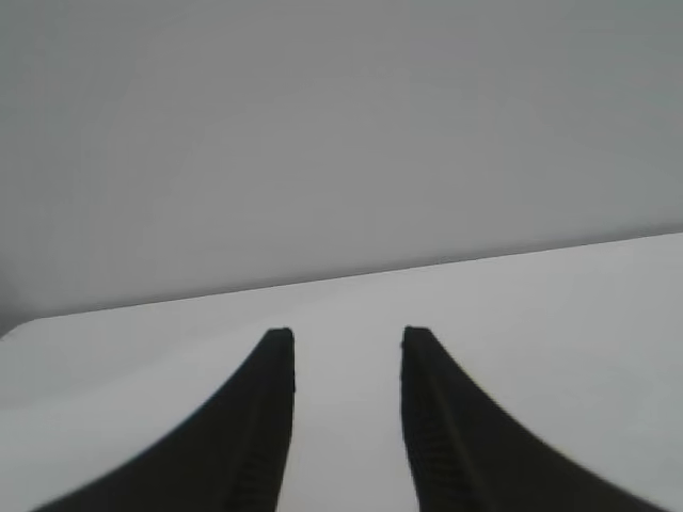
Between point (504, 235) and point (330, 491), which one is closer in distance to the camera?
point (330, 491)

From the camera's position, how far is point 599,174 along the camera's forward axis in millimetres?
464

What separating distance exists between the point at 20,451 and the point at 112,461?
0.063 meters

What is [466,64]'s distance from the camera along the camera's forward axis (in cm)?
41.2

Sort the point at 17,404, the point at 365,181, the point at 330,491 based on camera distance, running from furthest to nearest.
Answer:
the point at 365,181, the point at 17,404, the point at 330,491

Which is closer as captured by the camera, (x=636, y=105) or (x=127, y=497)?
(x=127, y=497)

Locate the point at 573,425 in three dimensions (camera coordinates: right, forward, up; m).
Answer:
(0.137, 0.338, -0.112)

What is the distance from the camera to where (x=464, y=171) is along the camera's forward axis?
1.514 ft

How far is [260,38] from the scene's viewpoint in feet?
1.310

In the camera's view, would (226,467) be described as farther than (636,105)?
No

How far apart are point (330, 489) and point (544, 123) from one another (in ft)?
1.027

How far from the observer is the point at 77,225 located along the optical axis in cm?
48.9

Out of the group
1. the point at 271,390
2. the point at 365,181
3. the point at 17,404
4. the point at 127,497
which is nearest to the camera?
the point at 127,497

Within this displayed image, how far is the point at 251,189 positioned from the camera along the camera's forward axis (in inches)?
18.51

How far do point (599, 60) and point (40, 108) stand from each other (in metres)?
0.424

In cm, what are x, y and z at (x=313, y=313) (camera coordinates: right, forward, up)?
(-2.8, 43.3, -5.6)

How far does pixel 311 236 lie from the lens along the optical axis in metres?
0.497

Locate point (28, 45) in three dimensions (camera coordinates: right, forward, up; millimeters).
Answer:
(-231, 401, 142)

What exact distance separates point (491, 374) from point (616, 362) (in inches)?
3.37

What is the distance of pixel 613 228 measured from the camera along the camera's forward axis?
0.497m

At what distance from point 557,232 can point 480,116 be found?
0.138 metres

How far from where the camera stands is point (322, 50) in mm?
405

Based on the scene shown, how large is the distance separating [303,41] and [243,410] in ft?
1.176
